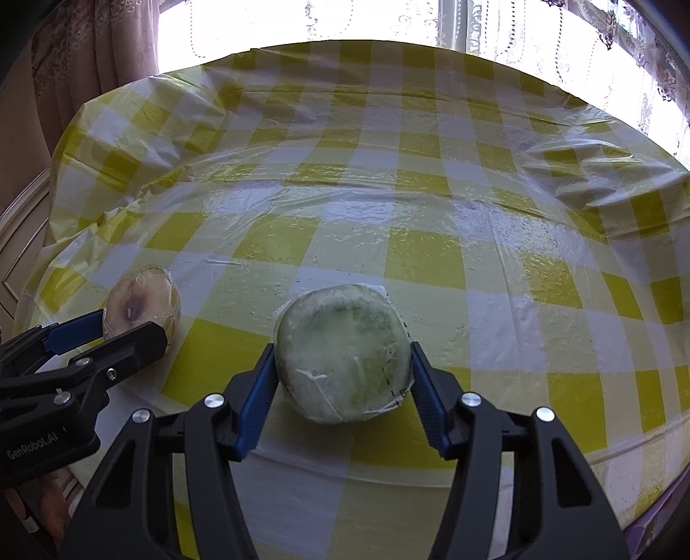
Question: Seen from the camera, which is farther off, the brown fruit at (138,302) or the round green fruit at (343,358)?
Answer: brown fruit

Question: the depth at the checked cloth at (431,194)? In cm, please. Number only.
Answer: 24.0

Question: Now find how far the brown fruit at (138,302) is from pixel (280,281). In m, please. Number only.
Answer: 0.095

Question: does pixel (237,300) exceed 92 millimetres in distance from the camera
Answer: Yes

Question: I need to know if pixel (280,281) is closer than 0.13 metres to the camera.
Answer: No

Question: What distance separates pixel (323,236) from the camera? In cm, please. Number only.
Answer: 20.2

